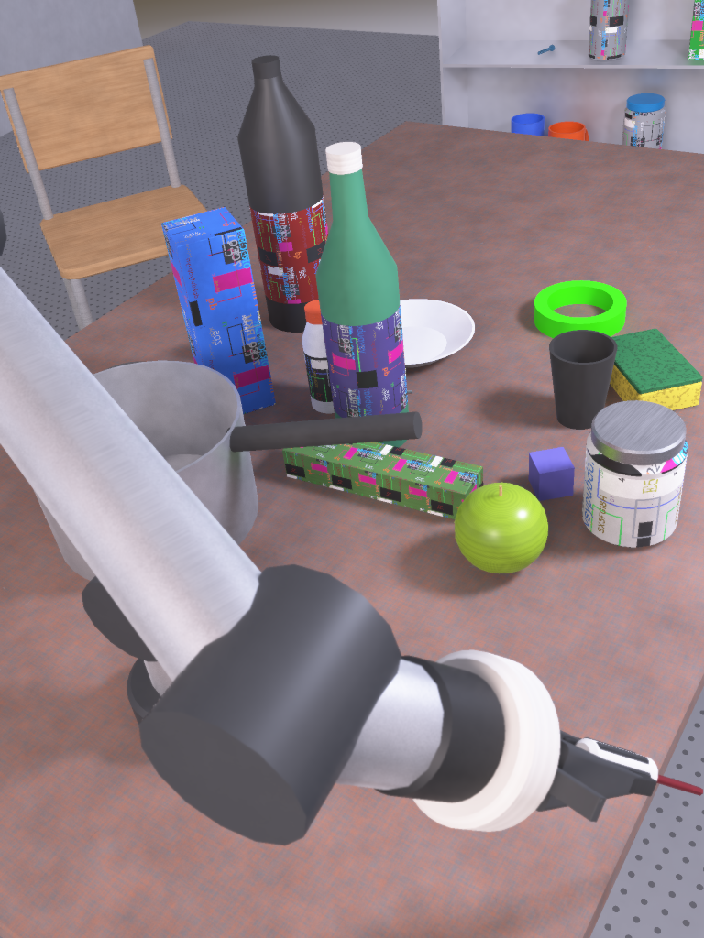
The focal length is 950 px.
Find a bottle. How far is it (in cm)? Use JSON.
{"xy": [283, 194], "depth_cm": 106.4}
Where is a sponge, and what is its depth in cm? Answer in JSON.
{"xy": [654, 371], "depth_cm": 96.5}
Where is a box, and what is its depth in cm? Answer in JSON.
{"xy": [387, 474], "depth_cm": 87.8}
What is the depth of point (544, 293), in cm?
113.9
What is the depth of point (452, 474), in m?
0.869
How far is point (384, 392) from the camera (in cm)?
91.8
